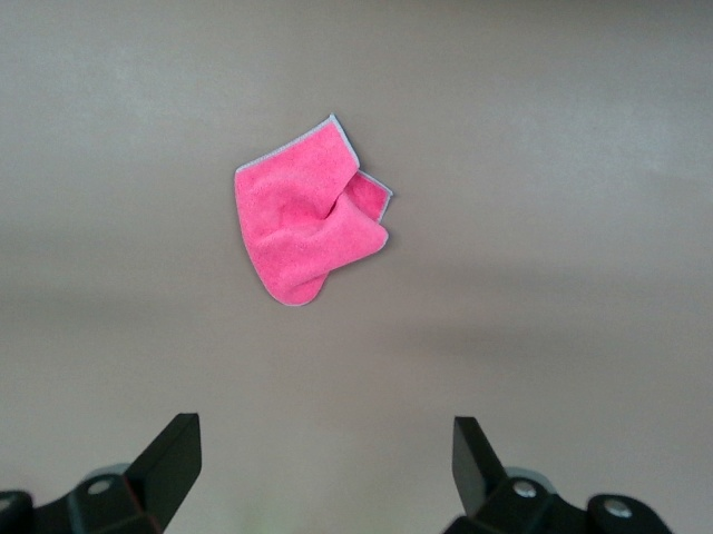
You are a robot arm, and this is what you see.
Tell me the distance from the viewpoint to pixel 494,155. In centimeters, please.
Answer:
Roughly 54.1 centimeters.
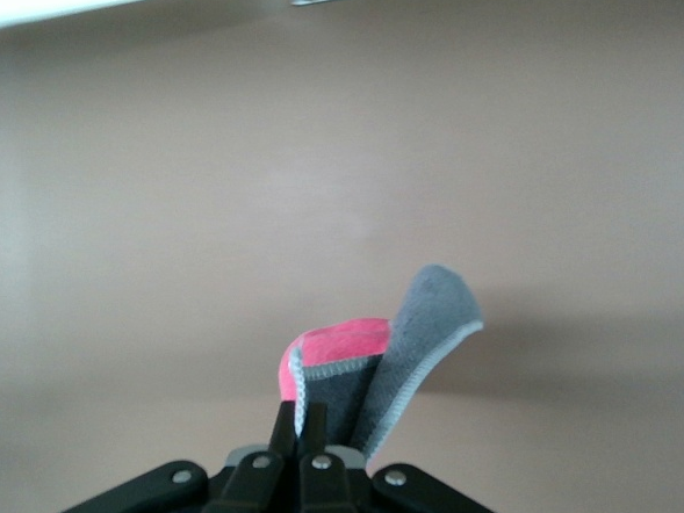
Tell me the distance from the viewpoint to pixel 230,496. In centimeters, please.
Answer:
Roughly 10.0 centimeters.
